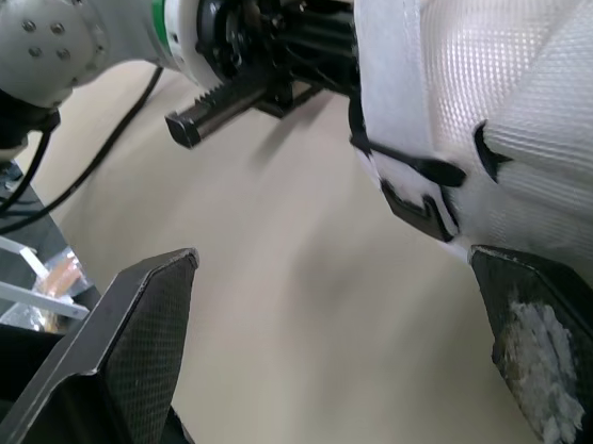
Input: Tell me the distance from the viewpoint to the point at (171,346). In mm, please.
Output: That's 81 millimeters.
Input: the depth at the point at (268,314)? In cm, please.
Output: 16.4 centimeters or so.
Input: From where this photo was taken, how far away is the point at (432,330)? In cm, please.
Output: Around 12.6 centimeters.
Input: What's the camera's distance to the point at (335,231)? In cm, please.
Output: Roughly 16.4 centimeters.
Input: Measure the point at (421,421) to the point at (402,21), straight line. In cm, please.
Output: They're about 10.3 centimeters apart.
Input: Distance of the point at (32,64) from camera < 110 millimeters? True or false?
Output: false
